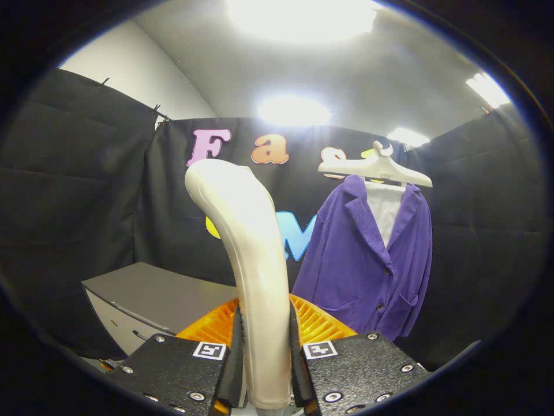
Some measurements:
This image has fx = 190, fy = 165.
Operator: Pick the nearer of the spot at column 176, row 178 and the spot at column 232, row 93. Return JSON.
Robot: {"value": "spot at column 176, row 178"}
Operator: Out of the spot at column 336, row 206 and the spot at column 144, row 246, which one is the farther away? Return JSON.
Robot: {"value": "spot at column 144, row 246"}
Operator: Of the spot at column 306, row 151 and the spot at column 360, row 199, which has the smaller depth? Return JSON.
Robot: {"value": "spot at column 360, row 199"}
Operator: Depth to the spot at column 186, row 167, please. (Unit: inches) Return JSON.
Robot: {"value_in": 37.8}
